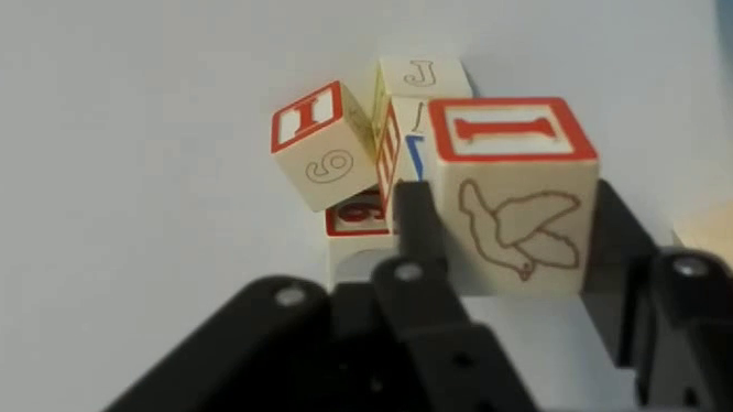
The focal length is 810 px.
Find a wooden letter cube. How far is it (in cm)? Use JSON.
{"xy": [521, 202], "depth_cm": 15.3}
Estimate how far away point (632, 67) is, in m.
0.305
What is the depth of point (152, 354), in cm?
36.3
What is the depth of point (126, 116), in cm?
29.9
